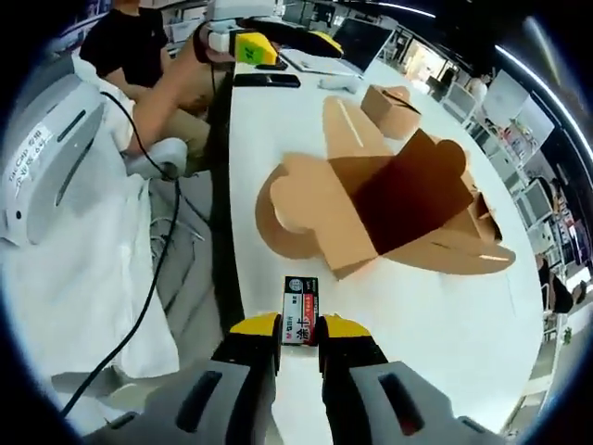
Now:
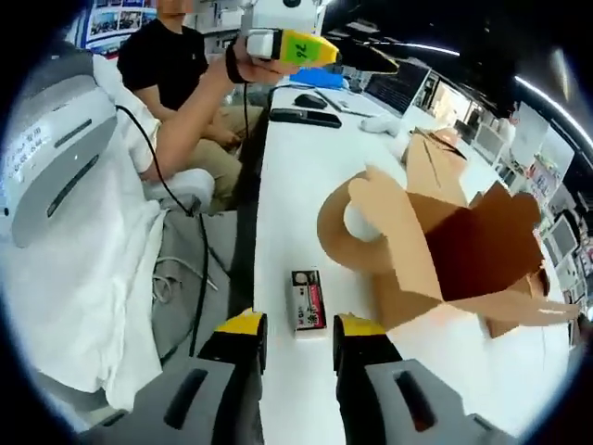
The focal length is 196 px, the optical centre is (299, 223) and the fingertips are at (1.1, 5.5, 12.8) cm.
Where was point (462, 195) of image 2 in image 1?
[387, 148]
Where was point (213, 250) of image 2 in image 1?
[194, 206]
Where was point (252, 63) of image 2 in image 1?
[215, 51]
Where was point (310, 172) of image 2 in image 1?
[271, 131]
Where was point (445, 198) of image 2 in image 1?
[369, 154]
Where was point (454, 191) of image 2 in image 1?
[377, 146]
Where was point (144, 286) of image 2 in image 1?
[143, 249]
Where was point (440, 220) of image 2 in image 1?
[369, 175]
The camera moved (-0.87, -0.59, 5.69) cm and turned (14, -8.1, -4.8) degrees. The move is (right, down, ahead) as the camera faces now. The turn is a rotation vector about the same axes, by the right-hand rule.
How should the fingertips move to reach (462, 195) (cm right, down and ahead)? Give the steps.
Match in image 1: (387, 148)
Lens distortion: too large to triangulate
Depth: about 15.1 cm
Right of the camera: about 17.2 cm
Down from the camera: about -3.0 cm
From the fingertips = (right, down, depth) - fingertips = (17.2, -3.0, 15.1) - (1.1, 5.5, 12.8) = (16.1, -8.5, 2.3) cm
Would the fingertips close on that exact spot? no
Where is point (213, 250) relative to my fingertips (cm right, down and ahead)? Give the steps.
Match in image 1: (194, 206)
Lens distortion: too large to triangulate
Depth: about 28.1 cm
Right of the camera: about -13.4 cm
Down from the camera: about 4.2 cm
From the fingertips = (right, down, depth) - fingertips = (-13.4, 4.2, 28.1) - (1.1, 5.5, 12.8) = (-14.5, -1.3, 15.3) cm
Would the fingertips close on that exact spot? no
